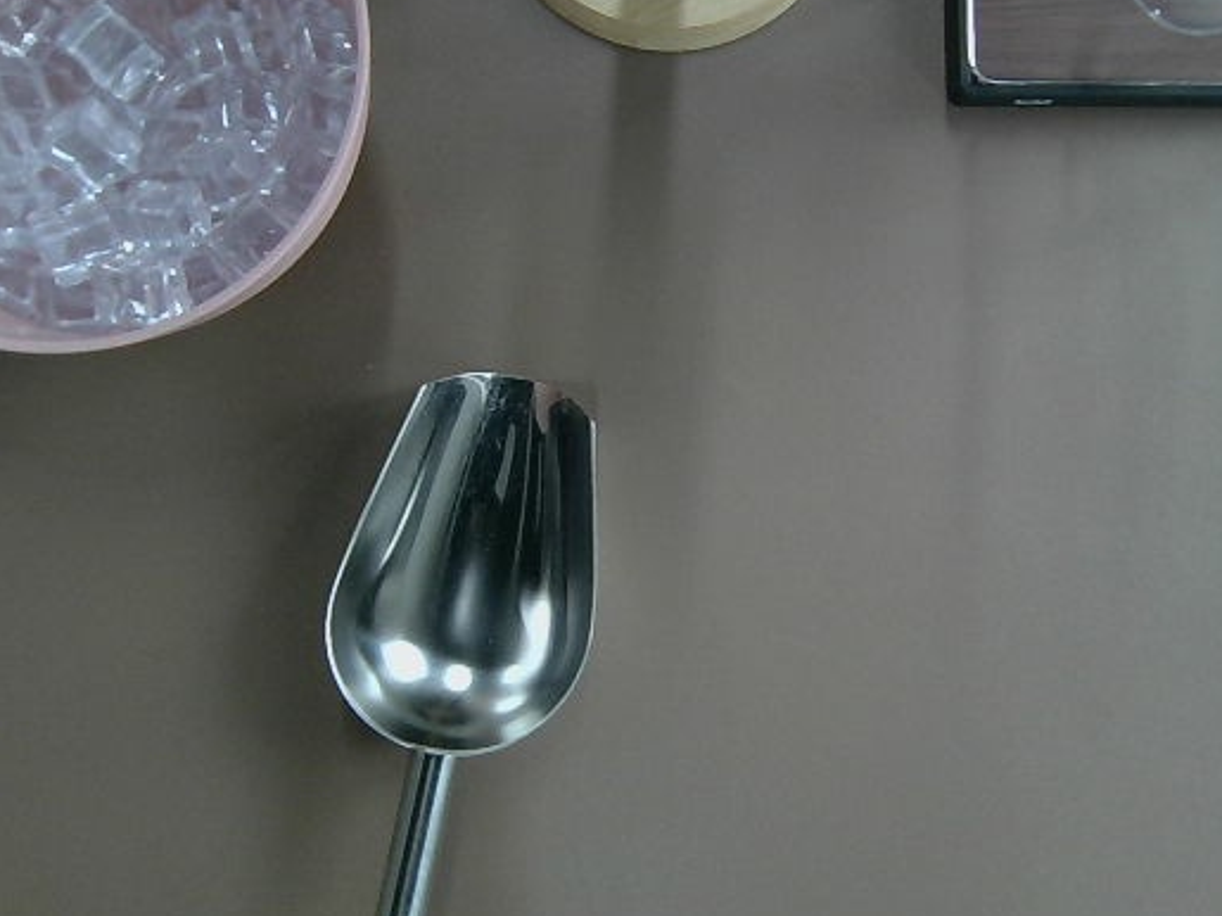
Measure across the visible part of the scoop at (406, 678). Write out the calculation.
Actual span: about 8.2 cm
Edges: (328, 646), (532, 730)
Span in the image = sqrt((532 - 328)^2 + (730 - 646)^2) = 221 px
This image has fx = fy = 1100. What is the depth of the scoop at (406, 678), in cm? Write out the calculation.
Depth = focal length * actual span / span in the image = 1100 * 8.2 / 221 = 40.8 cm
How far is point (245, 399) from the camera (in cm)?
44.6
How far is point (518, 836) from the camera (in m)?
0.454
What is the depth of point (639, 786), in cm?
45.9
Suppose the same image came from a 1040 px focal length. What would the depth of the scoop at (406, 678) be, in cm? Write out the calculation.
Depth = focal length * actual span / span in the image = 1040 * 8.2 / 221 = 38.6 cm
